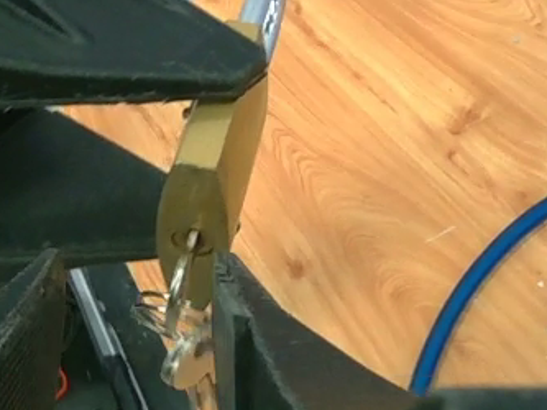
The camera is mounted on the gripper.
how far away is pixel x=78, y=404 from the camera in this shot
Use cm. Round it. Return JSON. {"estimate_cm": 53}
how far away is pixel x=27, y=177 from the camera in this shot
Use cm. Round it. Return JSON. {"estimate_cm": 20}
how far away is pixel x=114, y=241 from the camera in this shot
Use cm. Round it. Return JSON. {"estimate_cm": 19}
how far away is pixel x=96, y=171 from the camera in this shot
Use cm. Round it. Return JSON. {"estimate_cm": 20}
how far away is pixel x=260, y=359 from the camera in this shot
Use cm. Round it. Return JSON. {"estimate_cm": 9}
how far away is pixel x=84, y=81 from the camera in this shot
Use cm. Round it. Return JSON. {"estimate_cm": 14}
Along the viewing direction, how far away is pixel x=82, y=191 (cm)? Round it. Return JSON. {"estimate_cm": 20}
